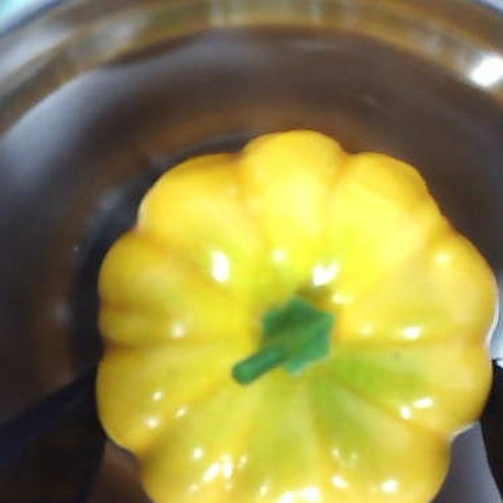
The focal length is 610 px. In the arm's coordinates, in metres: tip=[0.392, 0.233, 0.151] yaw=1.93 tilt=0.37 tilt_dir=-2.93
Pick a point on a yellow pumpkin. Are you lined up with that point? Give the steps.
Yellow pumpkin: pixel (283, 321)
Spot straight below the gripper: (297, 385)
Gap right in the image ≈ -0.005 m
Gap up in the image ≈ 0.016 m
Image right, in the arm's axes = (cos(yaw), sin(yaw)) = (cos(1.93), sin(1.93)) = (-0.352, 0.936)
Image up, in the arm's axes = (-sin(yaw), cos(yaw)) = (-0.936, -0.352)
Move = gap right × image right + gap up × image up = -0.005 × (-0.352, 0.936) + 0.016 × (-0.936, -0.352) = (-0.013, -0.010) m
New position = tip + move = (0.392, 0.233) + (-0.013, -0.010) = (0.379, 0.223) m
Distance to move = √((-0.013)² + (-0.010)²) = 0.016 m
Lined up (within 0.02 m)? 0.016 < 0.02, so yes
